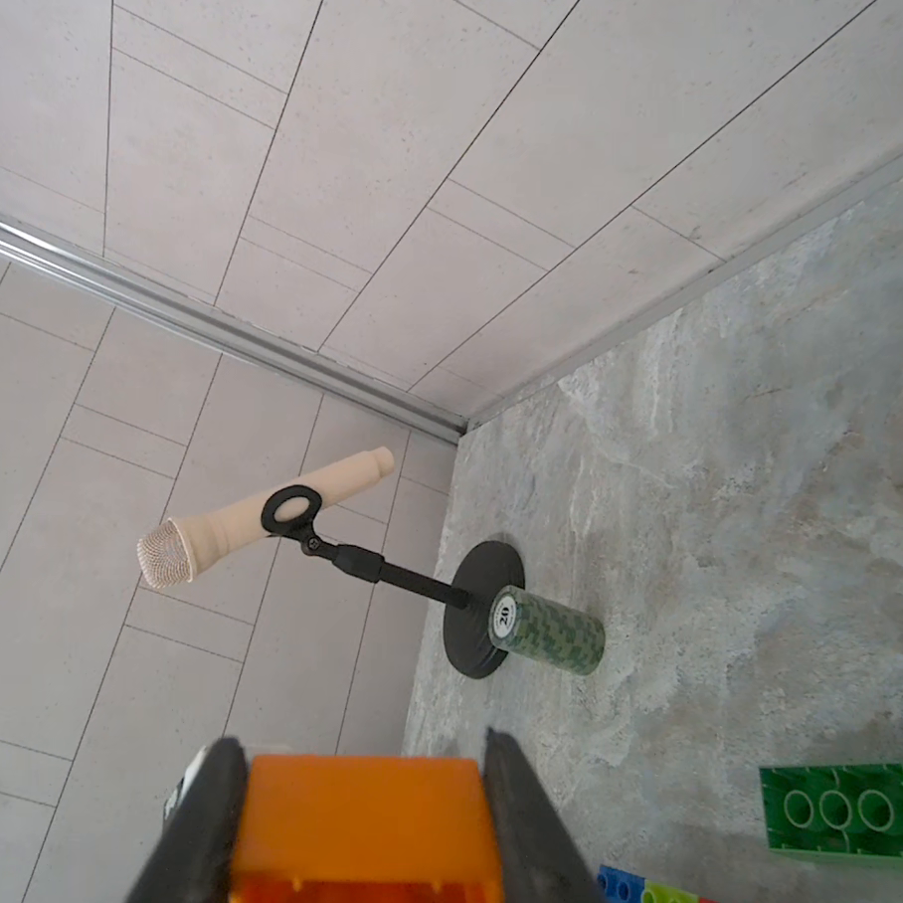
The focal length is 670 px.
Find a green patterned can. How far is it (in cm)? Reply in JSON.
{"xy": [544, 632], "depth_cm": 45.0}
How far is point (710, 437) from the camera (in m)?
0.450
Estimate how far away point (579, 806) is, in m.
0.444
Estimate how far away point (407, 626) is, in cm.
77.4
